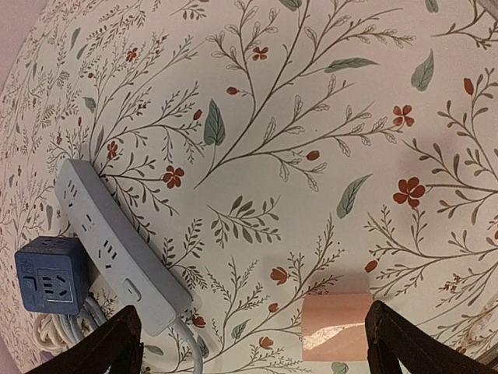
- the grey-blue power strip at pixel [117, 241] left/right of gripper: Left
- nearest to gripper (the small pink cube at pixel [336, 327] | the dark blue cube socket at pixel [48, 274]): The small pink cube
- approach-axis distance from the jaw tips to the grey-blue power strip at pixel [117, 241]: 3.3 inches
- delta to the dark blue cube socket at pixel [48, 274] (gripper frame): 6.8 inches to the left, then 2.2 inches down, then 2.5 inches forward
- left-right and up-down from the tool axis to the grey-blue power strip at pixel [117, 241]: 4.0 inches to the left, then 1.1 inches down
